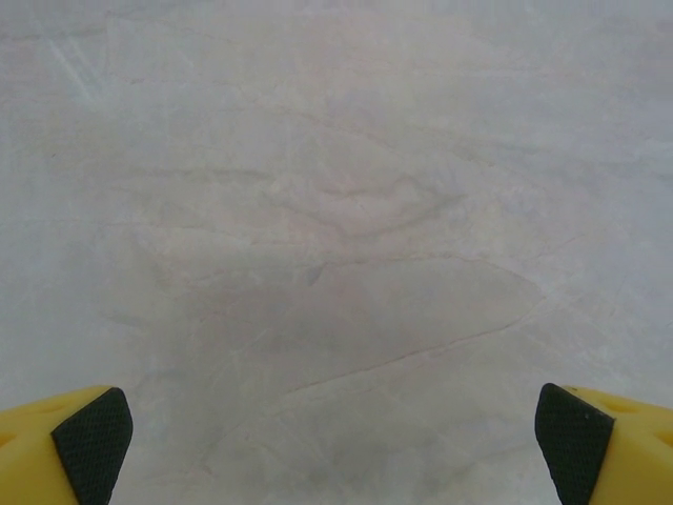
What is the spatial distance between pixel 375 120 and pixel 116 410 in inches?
7.68

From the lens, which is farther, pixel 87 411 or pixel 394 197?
pixel 394 197

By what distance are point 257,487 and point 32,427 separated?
3.78 inches

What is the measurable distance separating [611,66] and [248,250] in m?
0.246

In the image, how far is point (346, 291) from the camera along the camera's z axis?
0.185m

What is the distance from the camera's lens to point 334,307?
0.595ft

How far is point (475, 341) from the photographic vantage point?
6.79 inches

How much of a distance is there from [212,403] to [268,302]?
0.047 meters

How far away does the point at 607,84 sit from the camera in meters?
0.243

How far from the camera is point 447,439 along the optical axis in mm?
155

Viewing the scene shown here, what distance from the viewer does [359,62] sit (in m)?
0.259

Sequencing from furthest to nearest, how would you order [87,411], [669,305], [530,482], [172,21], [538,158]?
[172,21] → [538,158] → [669,305] → [530,482] → [87,411]

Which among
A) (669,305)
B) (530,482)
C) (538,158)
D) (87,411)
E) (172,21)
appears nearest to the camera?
(87,411)

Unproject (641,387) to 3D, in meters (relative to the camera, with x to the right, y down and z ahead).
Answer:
(0.123, 0.053, 0.161)

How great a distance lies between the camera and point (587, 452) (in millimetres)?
76

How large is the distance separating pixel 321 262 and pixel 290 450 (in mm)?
80

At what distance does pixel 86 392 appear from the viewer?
0.294 feet

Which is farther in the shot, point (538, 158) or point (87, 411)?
point (538, 158)

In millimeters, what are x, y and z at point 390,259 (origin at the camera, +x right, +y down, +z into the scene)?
(28, 3, 192)

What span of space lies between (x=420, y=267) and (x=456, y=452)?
3.04 inches

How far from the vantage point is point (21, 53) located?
27.4 cm

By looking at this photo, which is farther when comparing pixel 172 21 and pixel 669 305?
pixel 172 21

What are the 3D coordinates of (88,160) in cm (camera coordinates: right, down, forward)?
(-13.4, -5.2, 22.7)
